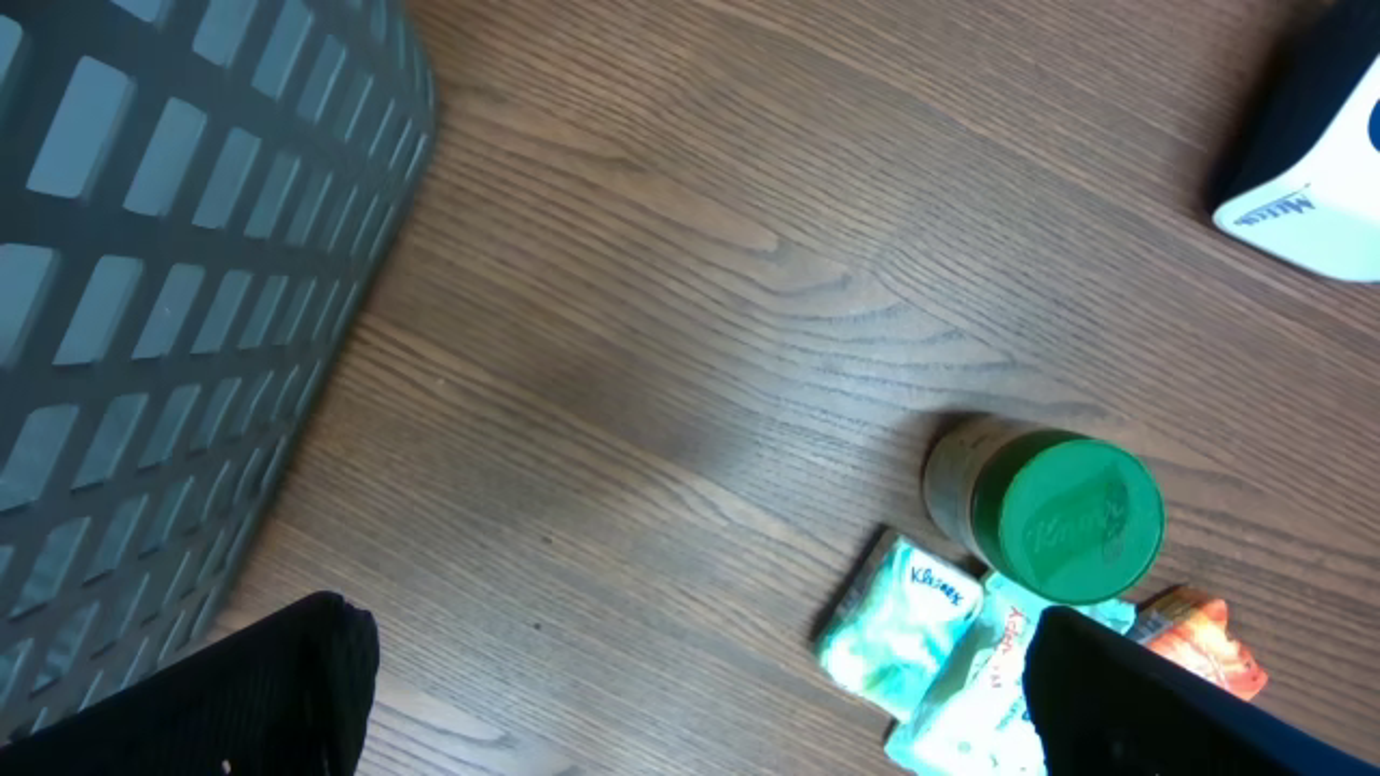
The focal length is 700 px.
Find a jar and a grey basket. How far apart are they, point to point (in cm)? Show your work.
Jar: at (1042, 496), depth ≈ 26.5 cm
Grey basket: at (218, 121), depth ≈ 16.2 cm
Offset in the image plane ≈ 26.4 cm
Depth offset = 26.5 - 16.2 = 10.3 cm
Distance = √(offset in the image plane² + depth offset²) = √(26.4² + 10.3²) = 28.3 cm
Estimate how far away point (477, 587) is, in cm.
34.8
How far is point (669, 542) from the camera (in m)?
0.349
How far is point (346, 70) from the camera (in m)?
0.205
